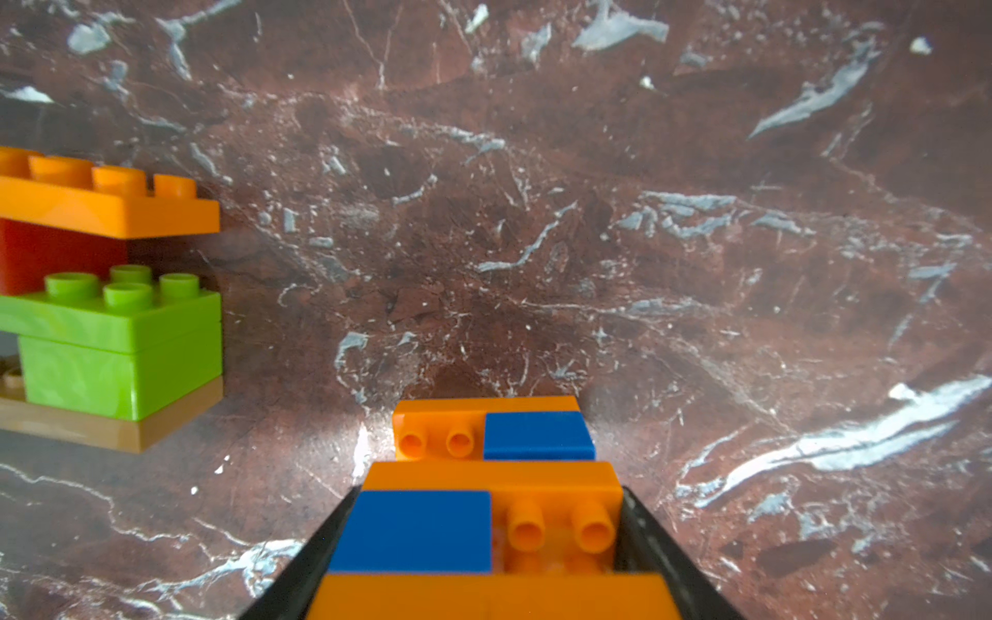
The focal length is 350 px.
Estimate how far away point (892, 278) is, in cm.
11.2
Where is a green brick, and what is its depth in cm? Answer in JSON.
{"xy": [108, 384], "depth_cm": 9.5}
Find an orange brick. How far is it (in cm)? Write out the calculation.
Location: (377, 597)
Edge pixels: (314, 597), (671, 597)
Size in the image = 671 - 314 = 357 px
Real size ≈ 6.2 cm
Depth = focal length · real size / size in the image = 350 · 6.2 / 357 = 6.1 cm
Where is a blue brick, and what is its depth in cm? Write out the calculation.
Location: (415, 532)
Edge pixels: (342, 532), (491, 532)
Size in the image = 491 - 342 = 149 px
Real size ≈ 3.2 cm
Depth = focal length · real size / size in the image = 350 · 3.2 / 149 = 7.5 cm
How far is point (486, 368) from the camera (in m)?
0.124
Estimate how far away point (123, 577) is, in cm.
15.2
